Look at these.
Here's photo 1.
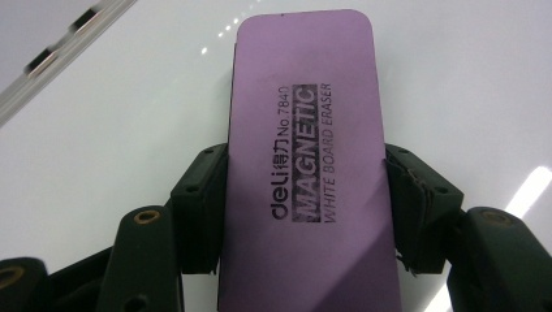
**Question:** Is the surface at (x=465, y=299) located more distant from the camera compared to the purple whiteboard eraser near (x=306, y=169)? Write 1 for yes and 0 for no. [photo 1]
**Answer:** 0

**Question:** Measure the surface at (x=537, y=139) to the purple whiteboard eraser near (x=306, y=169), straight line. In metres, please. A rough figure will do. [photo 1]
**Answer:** 0.10

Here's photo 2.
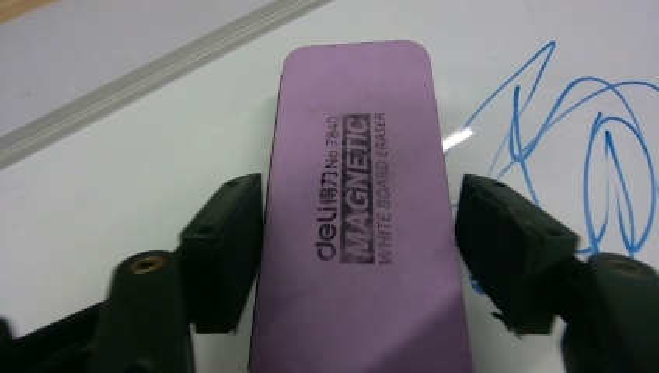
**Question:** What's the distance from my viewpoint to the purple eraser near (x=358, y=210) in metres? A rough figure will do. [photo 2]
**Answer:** 0.08

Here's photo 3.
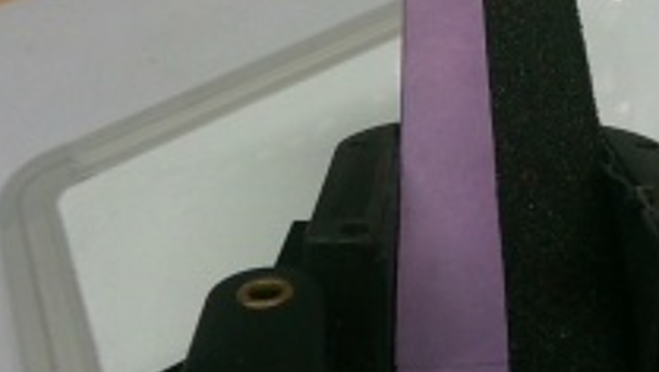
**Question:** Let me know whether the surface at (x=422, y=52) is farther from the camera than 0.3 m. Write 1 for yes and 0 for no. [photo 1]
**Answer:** 0

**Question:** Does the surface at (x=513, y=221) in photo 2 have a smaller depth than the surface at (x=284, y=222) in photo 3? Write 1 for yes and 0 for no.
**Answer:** 1

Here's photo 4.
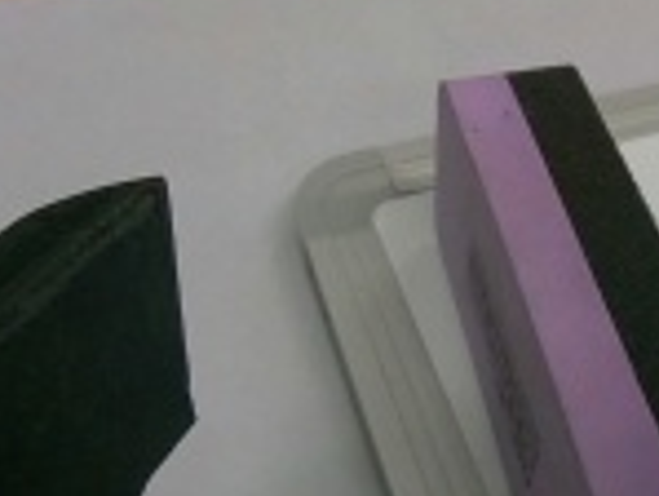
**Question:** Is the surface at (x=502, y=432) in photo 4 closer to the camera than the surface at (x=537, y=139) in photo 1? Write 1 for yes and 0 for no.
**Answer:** 0

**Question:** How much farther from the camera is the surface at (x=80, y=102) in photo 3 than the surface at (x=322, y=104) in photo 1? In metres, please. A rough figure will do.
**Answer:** 0.18

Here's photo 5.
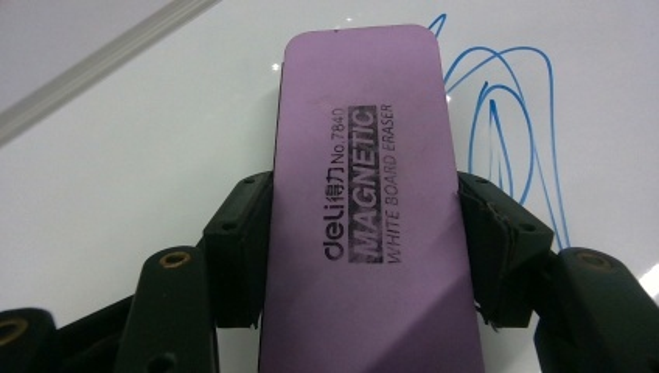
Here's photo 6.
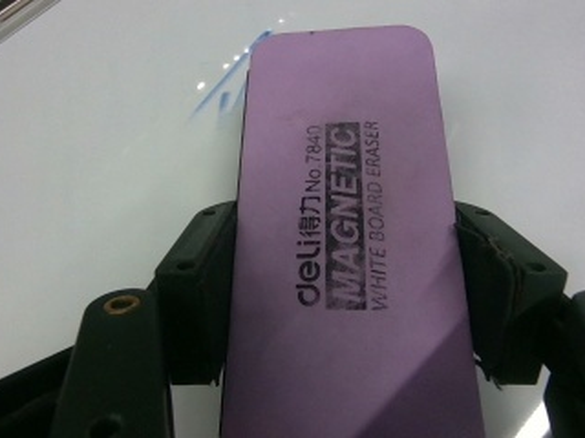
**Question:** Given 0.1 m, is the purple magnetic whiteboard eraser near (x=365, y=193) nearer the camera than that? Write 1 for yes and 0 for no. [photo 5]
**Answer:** 1

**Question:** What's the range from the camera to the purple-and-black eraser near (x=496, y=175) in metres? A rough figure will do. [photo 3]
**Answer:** 0.09

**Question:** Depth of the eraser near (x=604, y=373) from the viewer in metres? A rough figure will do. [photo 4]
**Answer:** 0.14

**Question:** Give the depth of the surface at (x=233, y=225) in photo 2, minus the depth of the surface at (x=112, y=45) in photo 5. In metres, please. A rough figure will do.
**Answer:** -0.09

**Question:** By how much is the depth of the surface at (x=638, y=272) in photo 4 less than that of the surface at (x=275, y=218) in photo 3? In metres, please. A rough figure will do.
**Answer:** 0.05

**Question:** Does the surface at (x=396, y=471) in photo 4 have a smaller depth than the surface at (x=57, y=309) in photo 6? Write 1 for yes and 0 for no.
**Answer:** 0

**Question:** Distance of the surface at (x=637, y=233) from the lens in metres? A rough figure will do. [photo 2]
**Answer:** 0.11

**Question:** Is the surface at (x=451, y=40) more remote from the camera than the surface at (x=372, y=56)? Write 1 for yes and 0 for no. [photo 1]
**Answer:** 1

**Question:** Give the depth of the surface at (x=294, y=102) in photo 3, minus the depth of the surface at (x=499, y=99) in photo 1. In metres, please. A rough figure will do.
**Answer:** 0.12

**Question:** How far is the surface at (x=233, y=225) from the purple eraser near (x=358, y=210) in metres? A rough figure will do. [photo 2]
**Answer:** 0.03

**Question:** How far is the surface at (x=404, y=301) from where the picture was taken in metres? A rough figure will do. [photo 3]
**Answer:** 0.08

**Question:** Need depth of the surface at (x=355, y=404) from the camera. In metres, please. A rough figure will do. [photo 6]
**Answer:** 0.07

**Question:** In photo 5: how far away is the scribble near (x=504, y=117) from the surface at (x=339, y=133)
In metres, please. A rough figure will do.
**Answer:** 0.07

